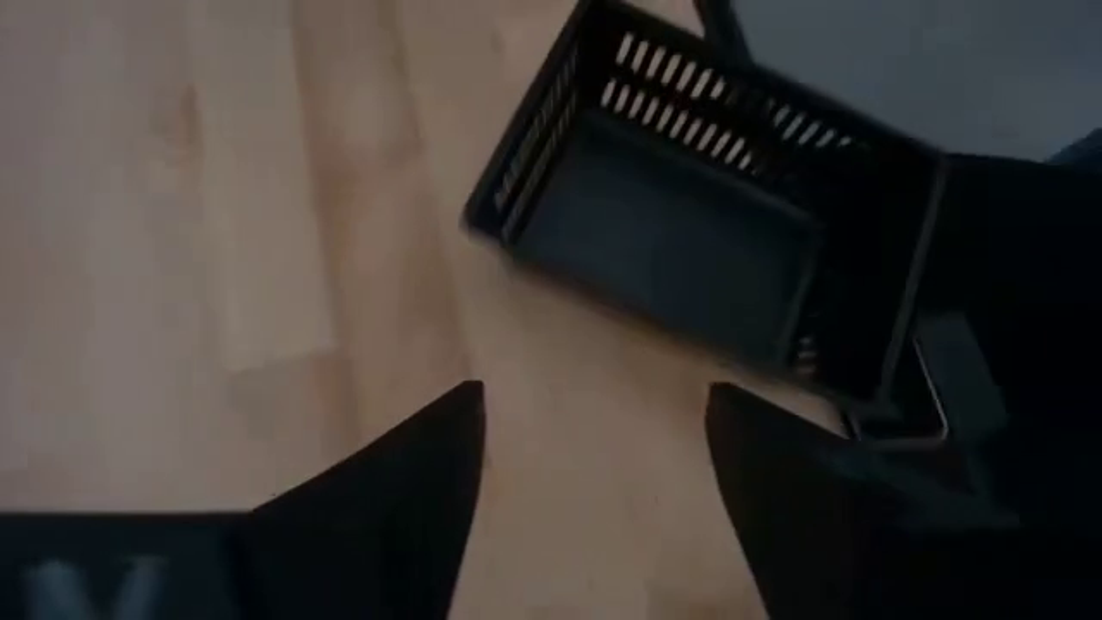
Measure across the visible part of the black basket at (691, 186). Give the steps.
True size: about 16.2 cm
Opposite edges: (520, 107), (914, 290)
Size in the image = sqrt((914 - 520)^2 + (290 - 107)^2) = 434 px
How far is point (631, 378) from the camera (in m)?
0.248
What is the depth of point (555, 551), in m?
0.224
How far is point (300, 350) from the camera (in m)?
0.231
